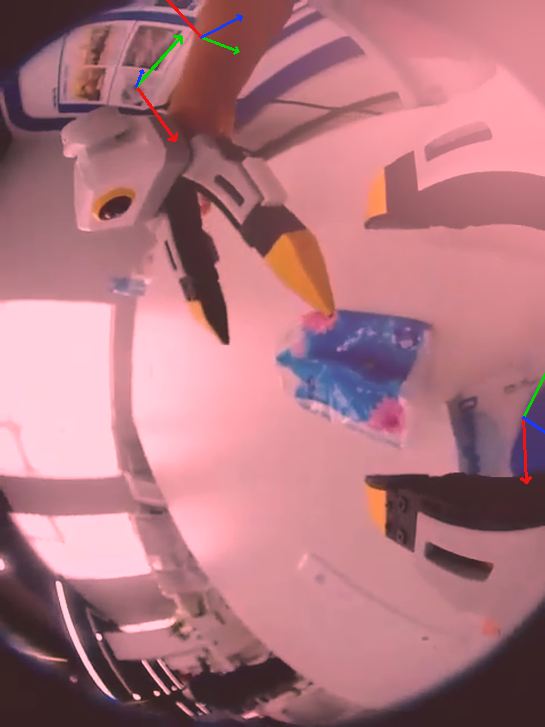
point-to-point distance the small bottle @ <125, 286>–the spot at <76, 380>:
48.4 inches.
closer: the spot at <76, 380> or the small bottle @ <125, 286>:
The small bottle @ <125, 286>.
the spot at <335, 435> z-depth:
9.1 inches.
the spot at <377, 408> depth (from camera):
7.0 inches.
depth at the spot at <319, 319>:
9.4 inches.
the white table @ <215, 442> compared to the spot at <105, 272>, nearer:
The white table @ <215, 442>.
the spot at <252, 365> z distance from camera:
13.8 inches.
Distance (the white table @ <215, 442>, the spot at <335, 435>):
11.4 inches.
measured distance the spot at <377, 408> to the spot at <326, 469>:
4.1 inches.
